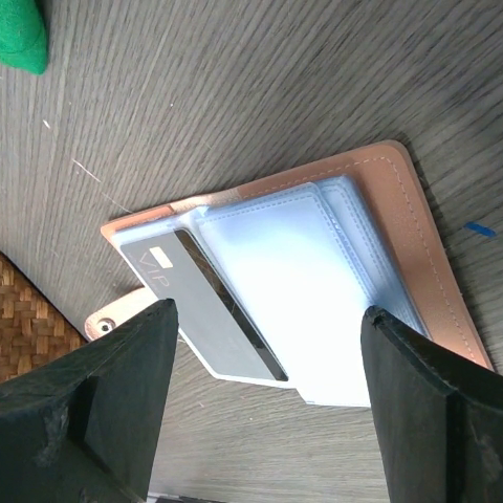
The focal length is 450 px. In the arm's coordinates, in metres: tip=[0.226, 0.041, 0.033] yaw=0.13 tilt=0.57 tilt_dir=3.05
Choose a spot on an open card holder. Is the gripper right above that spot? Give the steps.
Open card holder: pixel (419, 236)
Going straight down, the gripper lands at: (292, 282)
Offset right in the image ≈ 0.037 m
Offset up in the image ≈ 0.036 m
Image right, in the arm's axes = (cos(yaw), sin(yaw)) = (cos(0.13), sin(0.13)) = (0.992, 0.130)
Image up, in the arm's axes = (-sin(yaw), cos(yaw)) = (-0.130, 0.992)
Move = offset right × image right + offset up × image up = 0.037 × (0.992, 0.130) + 0.036 × (-0.130, 0.992) = (0.032, 0.041) m
New position = tip + move = (0.226, 0.041) + (0.032, 0.041) = (0.258, 0.082) m
Distance to move = √(0.032² + 0.041²) = 0.052 m
Lined up (within 0.02 m)? 0.052 ≥ 0.02, so no
